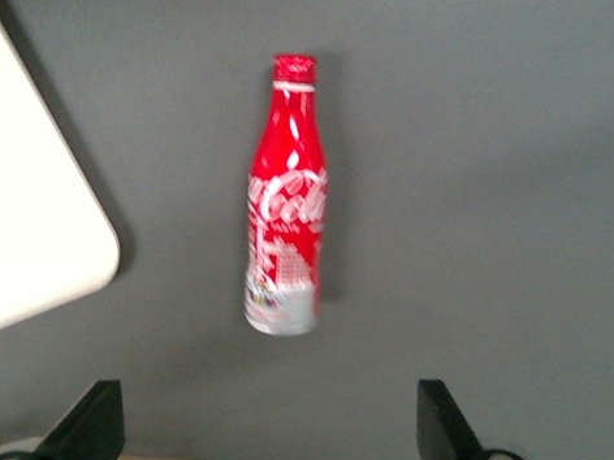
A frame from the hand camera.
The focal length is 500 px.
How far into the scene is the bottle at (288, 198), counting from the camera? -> 32.2 centimeters
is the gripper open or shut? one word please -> open
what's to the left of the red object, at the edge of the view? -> a white object with a rounded corner is to the left of it.
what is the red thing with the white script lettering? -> it's a coca-cola bottle.
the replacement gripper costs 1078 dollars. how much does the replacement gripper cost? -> it costs 1078 dollars.
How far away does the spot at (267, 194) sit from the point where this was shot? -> 32.3 centimeters
